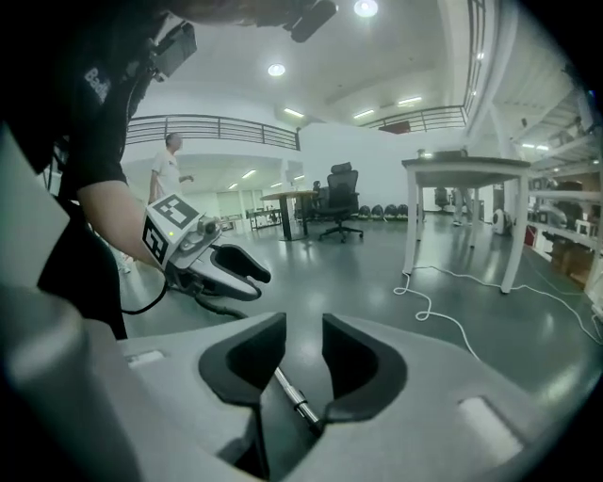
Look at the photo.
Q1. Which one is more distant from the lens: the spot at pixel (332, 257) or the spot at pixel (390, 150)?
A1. The spot at pixel (390, 150).

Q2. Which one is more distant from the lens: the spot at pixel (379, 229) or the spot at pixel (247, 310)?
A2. The spot at pixel (379, 229).

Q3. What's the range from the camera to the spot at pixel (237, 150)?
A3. 3.51 metres.

